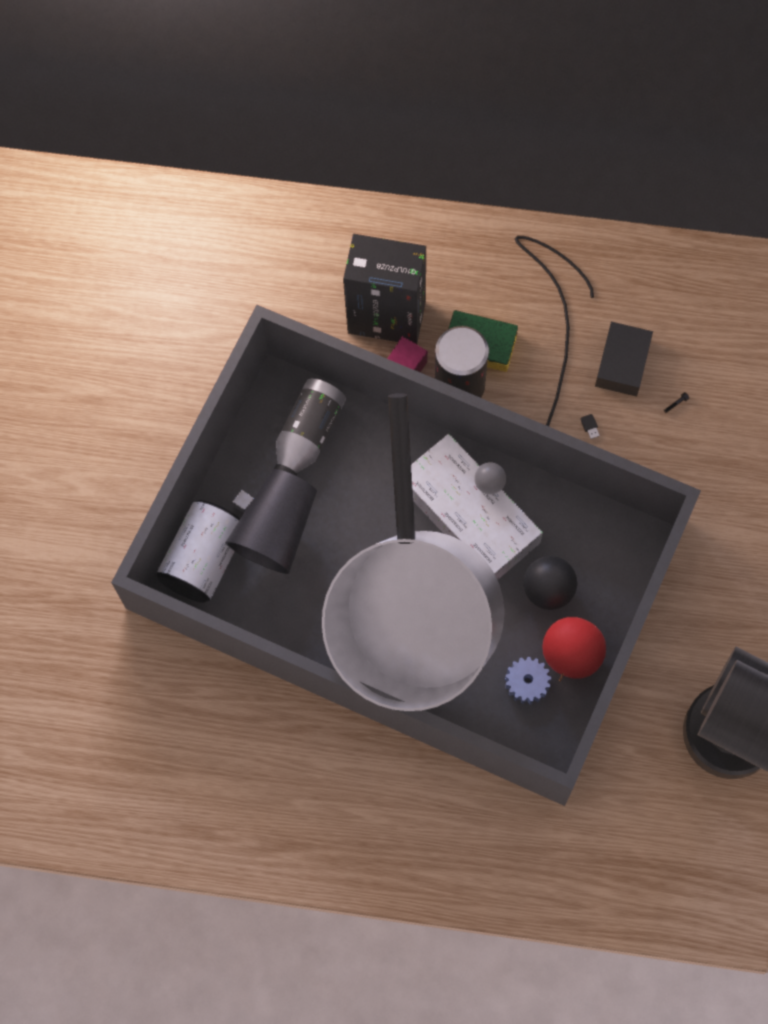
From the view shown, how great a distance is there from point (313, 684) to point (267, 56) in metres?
0.858

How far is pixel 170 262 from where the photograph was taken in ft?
8.242

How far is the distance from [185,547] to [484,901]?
56.2cm

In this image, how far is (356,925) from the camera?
315.2cm

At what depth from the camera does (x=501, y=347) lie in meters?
2.433

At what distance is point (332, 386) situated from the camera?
7.844ft

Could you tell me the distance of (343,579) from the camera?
221.3cm

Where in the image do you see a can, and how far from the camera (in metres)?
(462,359), 2.330 metres

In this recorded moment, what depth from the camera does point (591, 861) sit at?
2255 millimetres

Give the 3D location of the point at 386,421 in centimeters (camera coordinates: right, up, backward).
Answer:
(0.3, 11.7, -243.3)

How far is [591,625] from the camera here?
7.476 feet

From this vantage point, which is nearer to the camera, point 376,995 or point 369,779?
point 369,779

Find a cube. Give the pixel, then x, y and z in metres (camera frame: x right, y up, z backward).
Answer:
(409, 355), at (0.033, 0.202, -2.422)

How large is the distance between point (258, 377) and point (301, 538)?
229 millimetres

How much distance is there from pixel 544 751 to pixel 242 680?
0.383 metres

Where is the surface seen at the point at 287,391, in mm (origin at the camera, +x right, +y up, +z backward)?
(-126, 157, -2448)

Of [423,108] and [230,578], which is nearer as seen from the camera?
[230,578]

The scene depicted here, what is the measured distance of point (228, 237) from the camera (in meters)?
2.522
